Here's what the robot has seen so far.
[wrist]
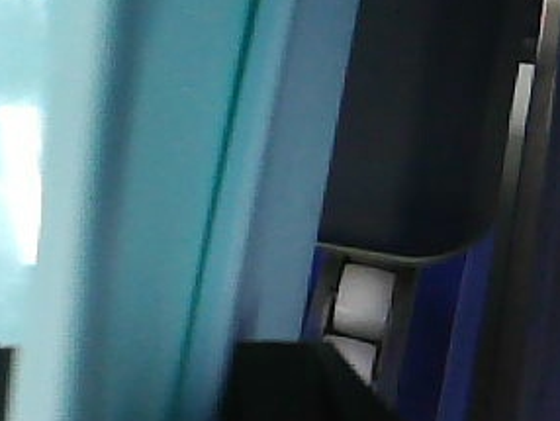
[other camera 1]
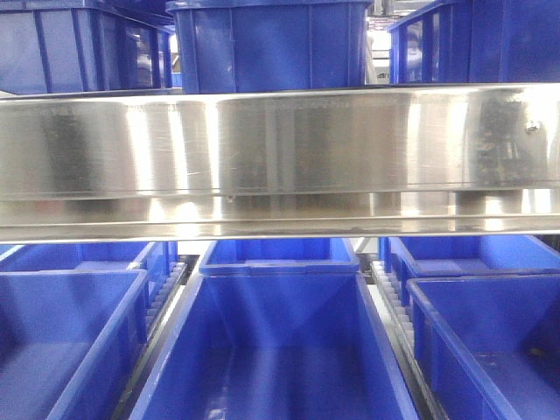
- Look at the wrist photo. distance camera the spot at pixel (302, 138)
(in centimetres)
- about 13.6 centimeters
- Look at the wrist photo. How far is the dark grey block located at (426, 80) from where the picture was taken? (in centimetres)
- about 42.9 centimeters
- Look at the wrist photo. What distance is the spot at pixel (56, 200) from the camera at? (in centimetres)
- about 7.0 centimeters
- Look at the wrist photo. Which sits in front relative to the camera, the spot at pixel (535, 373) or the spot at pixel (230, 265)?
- the spot at pixel (230, 265)
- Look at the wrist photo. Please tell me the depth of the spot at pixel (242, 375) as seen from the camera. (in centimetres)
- about 10.1 centimeters
